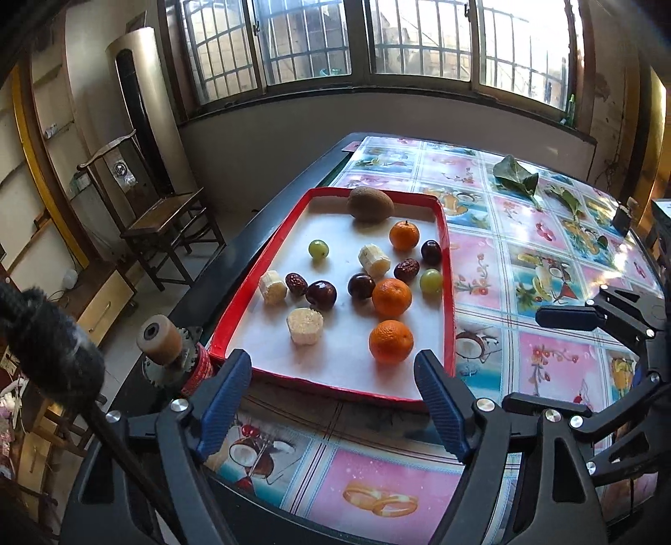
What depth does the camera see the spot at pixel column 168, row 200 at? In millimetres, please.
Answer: Depth: 1246 mm.
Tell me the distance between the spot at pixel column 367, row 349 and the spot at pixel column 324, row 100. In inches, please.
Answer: roughly 54.7 in
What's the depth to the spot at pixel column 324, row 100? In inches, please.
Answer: Depth: 44.8 in.
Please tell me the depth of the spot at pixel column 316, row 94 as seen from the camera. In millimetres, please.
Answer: I'd say 1124 mm.
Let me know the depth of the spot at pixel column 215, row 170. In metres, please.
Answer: Depth: 1.635 m.
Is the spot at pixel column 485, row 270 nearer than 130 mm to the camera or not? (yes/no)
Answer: No
